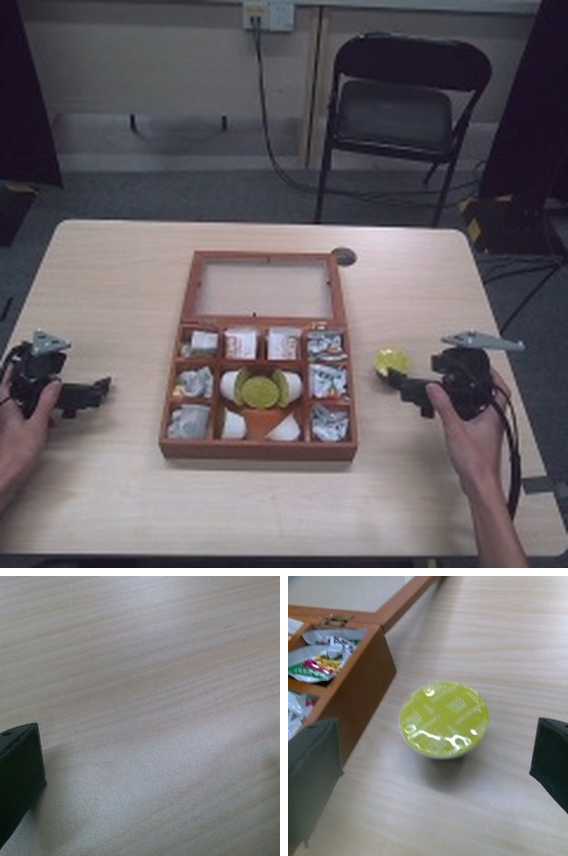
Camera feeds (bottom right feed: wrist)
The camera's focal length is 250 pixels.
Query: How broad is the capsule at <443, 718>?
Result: 5.2 cm
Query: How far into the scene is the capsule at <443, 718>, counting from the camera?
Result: 14.9 cm
